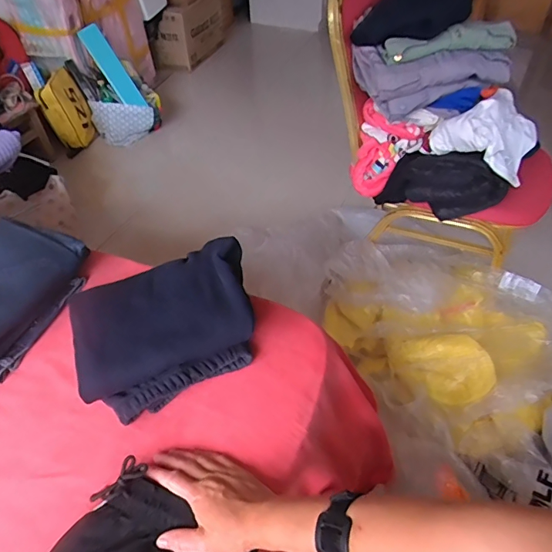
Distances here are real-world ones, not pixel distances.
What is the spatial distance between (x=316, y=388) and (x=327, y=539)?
24.6 centimetres

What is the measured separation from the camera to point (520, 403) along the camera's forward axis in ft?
3.442

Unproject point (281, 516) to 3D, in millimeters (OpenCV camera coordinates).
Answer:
(6, 236, 429)

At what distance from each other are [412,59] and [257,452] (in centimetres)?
80.5

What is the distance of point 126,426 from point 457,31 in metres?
0.931

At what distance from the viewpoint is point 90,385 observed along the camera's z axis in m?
0.559

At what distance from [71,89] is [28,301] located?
6.007ft

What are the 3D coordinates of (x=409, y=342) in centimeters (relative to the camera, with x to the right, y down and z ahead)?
(35.6, 17.8, 116.0)

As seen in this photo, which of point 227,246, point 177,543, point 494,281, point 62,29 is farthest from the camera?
point 62,29

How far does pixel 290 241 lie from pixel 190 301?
742 millimetres

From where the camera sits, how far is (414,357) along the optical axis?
1.142 m

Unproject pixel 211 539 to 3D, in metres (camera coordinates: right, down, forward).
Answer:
(-0.066, 0.271, 0.449)

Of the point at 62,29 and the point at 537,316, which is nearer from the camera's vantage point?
the point at 537,316

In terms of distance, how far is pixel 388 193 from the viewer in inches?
45.85

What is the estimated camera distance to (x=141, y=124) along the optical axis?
2234mm

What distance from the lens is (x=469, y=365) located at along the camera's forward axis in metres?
1.080

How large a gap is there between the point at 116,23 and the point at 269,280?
6.046 feet

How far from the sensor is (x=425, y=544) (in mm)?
328

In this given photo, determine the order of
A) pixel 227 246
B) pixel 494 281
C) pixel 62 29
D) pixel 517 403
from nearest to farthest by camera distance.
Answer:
pixel 227 246 → pixel 517 403 → pixel 494 281 → pixel 62 29

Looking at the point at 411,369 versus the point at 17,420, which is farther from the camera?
the point at 411,369

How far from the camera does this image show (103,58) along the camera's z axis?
6.962 feet

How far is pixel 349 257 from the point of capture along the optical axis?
4.164 feet
